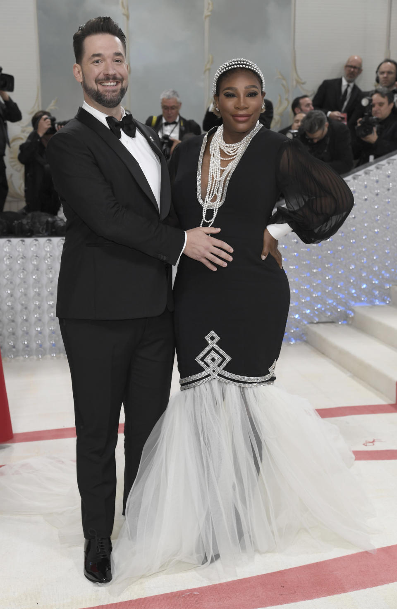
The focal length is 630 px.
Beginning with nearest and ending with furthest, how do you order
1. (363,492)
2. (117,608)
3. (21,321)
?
1. (117,608)
2. (363,492)
3. (21,321)

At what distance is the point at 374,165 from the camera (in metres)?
4.95

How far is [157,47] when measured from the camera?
292 inches

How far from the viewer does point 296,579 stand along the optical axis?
1.99 m

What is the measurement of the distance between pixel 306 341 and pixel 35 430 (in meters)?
2.48

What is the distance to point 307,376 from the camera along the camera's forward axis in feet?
13.9

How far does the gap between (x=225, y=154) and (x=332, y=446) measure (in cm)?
109

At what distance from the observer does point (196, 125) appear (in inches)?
227

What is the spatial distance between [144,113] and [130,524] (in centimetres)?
627

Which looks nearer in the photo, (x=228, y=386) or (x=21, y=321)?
(x=228, y=386)

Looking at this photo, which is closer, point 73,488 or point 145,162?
point 145,162

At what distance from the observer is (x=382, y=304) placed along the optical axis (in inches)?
201

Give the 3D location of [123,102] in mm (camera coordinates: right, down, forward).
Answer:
(-885, -2369, 7375)

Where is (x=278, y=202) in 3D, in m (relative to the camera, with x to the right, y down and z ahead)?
(0.68, -0.86, 5.31)

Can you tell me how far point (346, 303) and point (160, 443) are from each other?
3.35 m

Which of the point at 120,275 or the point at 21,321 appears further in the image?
the point at 21,321

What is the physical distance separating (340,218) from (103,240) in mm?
755

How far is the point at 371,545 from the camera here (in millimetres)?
2127

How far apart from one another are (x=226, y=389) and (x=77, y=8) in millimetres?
6530

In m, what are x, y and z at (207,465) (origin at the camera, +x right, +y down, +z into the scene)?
(0.03, 0.52, 2.03)

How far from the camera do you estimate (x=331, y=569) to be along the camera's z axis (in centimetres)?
203

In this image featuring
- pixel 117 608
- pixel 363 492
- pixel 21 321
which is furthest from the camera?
pixel 21 321

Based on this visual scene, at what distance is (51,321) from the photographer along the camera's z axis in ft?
15.8
